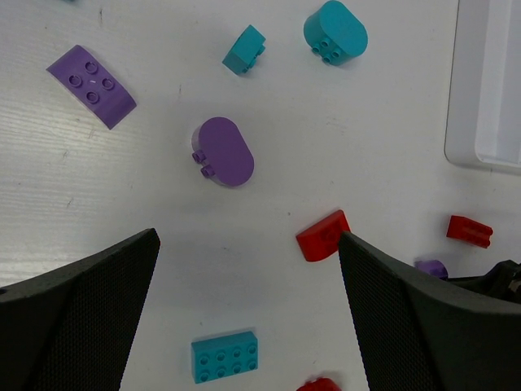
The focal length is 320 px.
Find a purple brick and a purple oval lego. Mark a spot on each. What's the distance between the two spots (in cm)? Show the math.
Purple brick: at (78, 71), depth ≈ 23.9 cm
Purple oval lego: at (217, 140), depth ≈ 27.2 cm
Gap across the image ≈ 11.2 cm
Depth gap = 27.2 - 23.9 = 3.3 cm
Total distance = sqrt(gap across the image^2 + depth gap^2) = sqrt(11.2^2 + 3.3^2) = 11.7 cm
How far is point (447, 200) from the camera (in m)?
0.43
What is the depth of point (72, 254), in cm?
26.1
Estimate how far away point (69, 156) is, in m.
0.26
